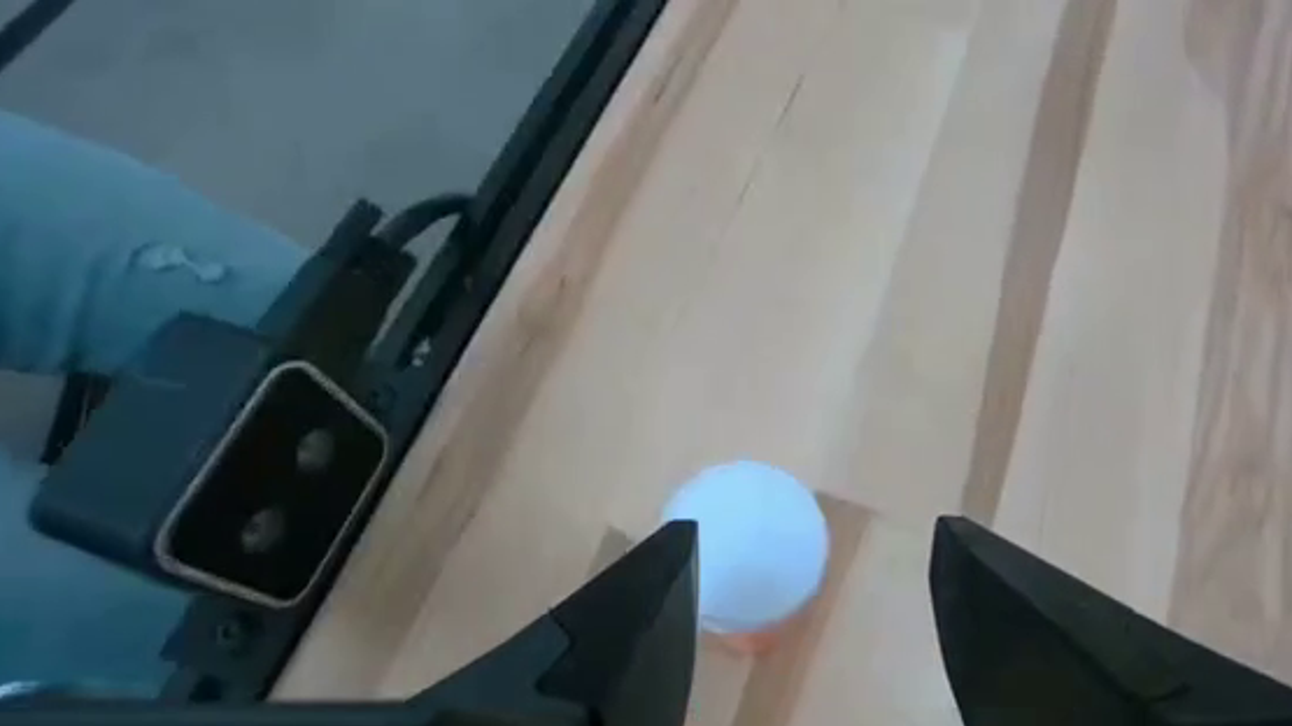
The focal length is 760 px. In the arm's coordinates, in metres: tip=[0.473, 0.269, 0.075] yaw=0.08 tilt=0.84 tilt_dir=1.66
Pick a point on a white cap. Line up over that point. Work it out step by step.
White cap: pixel (750, 508)
Where the gripper would land: (818, 571)
Offset right in the picture ≈ -0.011 m
Offset up in the picture ≈ 0.010 m
Picture right, in the arm's axes = (cos(yaw), sin(yaw)) = (cos(0.08), sin(0.08)) = (0.997, 0.080)
Picture up, in the arm's axes = (-sin(yaw), cos(yaw)) = (-0.080, 0.997)
Move = offset right × picture right + offset up × picture up = -0.011 × (0.997, 0.080) + 0.010 × (-0.080, 0.997) = (-0.012, 0.009) m
New position = tip + move = (0.473, 0.269) + (-0.012, 0.009) = (0.461, 0.278) m
Distance to move = √((-0.012)² + 0.009²) = 0.015 m
Lined up to begin with (within 0.02 m)? 0.015 < 0.02, so yes
